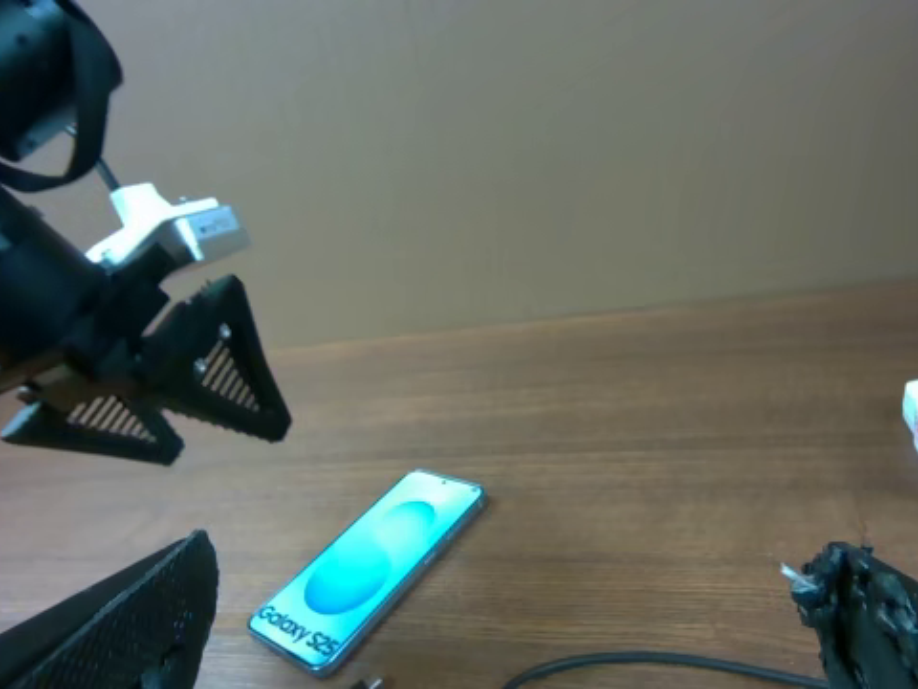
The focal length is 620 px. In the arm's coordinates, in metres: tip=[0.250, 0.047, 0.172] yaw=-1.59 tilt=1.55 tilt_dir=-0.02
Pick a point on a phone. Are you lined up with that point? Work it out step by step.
Phone: at (316, 621)
Going straight down, the gripper lands: below the image
Gap right in the image ≈ -0.143 m
Gap up in the image ≈ 0.159 m
Image right, in the arm's axes = (cos(yaw), sin(yaw)) = (cos(-1.59), sin(-1.59)) = (-0.019, -1.000)
Image up, in the arm's axes = (-sin(yaw), cos(yaw)) = (1.000, -0.019)
Move = gap right × image right + gap up × image up = -0.143 × (-0.019, -1.000) + 0.159 × (1.000, -0.019) = (0.162, 0.140) m
New position = tip + move = (0.250, 0.047) + (0.162, 0.140) = (0.412, 0.187) m
Distance to move = √(0.162² + 0.140²) = 0.214 m
Lined up (within 0.02 m)? 0.214 ≥ 0.02, so no
